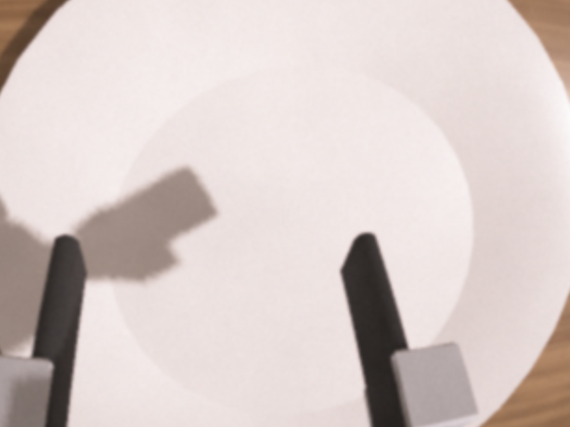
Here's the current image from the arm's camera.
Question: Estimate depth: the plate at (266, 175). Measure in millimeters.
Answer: 179

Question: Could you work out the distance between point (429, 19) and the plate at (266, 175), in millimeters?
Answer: 84

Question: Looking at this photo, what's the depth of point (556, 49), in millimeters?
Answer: 187

